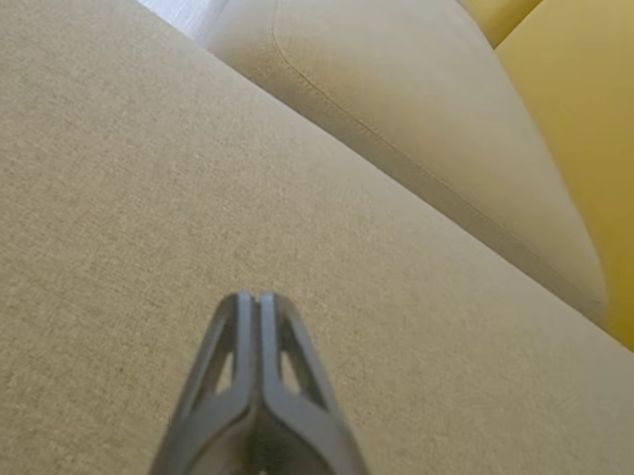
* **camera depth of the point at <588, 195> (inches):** 39.5
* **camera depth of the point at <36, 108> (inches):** 10.4
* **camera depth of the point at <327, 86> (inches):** 25.9
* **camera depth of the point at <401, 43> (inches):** 34.5
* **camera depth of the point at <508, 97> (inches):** 44.9
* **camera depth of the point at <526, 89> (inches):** 53.3
